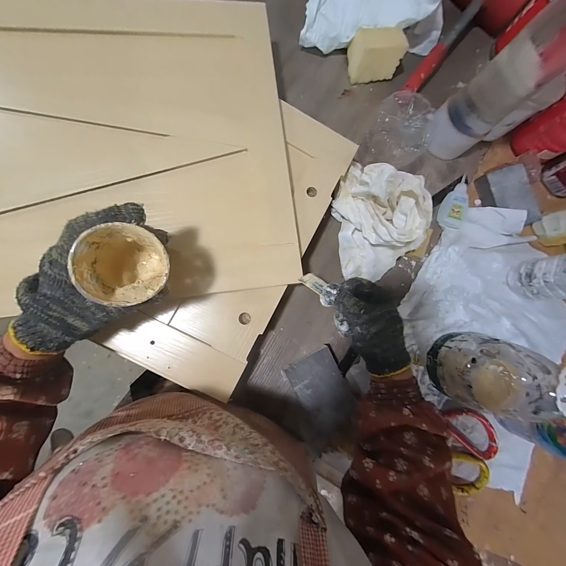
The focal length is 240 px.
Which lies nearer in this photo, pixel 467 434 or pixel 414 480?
pixel 414 480

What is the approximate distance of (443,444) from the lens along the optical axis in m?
0.264

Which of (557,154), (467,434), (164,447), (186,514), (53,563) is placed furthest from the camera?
(557,154)

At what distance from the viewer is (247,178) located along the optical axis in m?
0.302

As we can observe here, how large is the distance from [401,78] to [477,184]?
0.225 meters

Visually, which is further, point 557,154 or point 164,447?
point 557,154

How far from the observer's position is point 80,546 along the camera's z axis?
5.14 inches

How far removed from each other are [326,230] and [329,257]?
4.3cm

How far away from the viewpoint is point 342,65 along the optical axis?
0.405 meters

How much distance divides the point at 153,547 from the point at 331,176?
38.4 cm

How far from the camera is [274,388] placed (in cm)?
34.3

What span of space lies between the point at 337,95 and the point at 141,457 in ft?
1.723

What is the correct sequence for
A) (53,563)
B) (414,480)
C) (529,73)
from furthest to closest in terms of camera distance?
(529,73) → (414,480) → (53,563)

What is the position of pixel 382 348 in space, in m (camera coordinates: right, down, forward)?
(0.115, 0.075, 0.279)

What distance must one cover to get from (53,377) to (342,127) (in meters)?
0.502

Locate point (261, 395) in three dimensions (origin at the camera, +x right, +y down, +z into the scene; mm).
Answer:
(-31, 157, 338)

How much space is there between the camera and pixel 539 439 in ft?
1.042

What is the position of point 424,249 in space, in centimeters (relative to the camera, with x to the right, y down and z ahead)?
(21.4, -5.1, 36.8)

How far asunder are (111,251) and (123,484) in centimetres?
18.7

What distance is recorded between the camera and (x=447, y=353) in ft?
1.125

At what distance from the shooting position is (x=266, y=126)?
316 mm

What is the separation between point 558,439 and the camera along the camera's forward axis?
0.294 metres

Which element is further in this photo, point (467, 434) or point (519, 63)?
point (467, 434)
